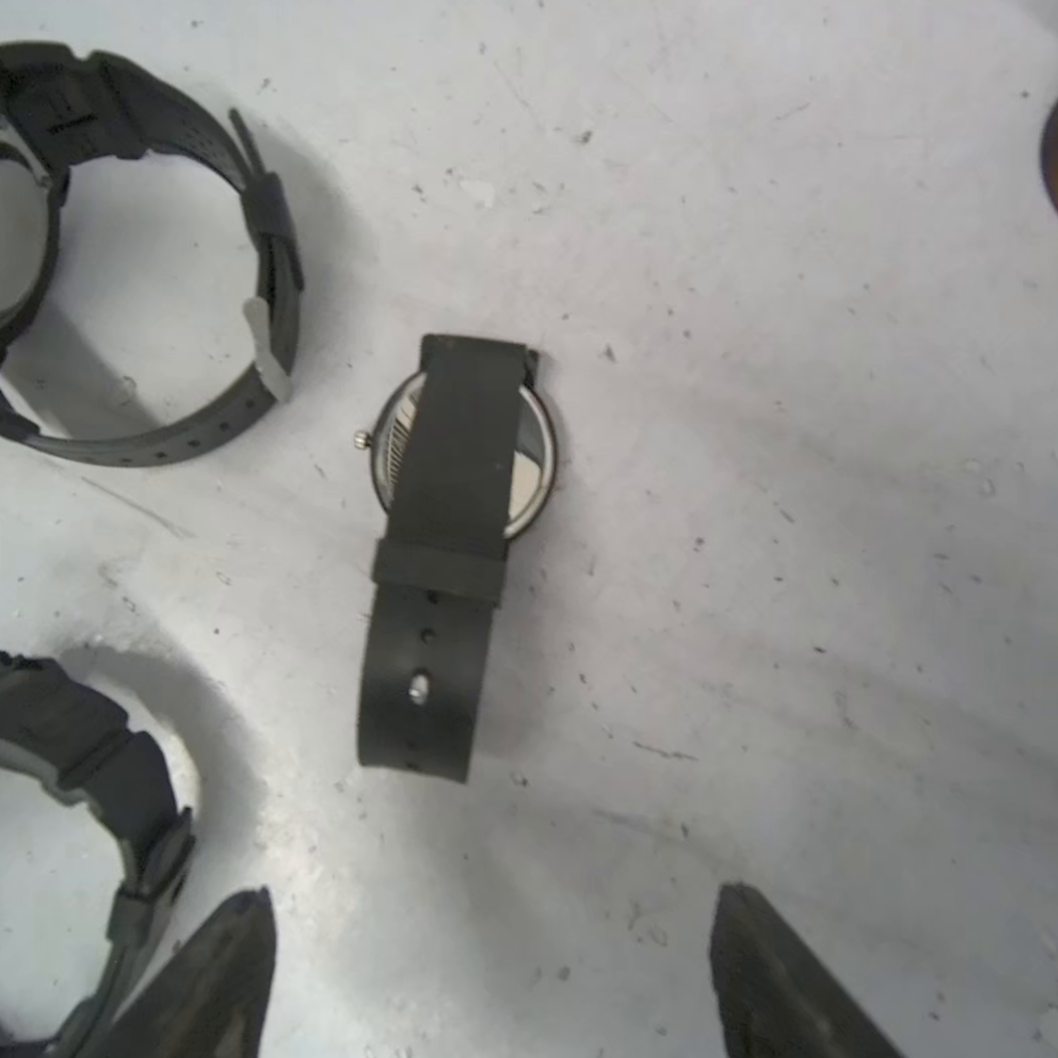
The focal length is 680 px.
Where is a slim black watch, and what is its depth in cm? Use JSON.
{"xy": [448, 528], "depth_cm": 11.6}
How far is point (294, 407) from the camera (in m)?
0.151
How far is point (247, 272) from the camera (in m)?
0.155
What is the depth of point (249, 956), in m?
0.086
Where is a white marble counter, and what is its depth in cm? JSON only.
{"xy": [858, 673], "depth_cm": 14.1}
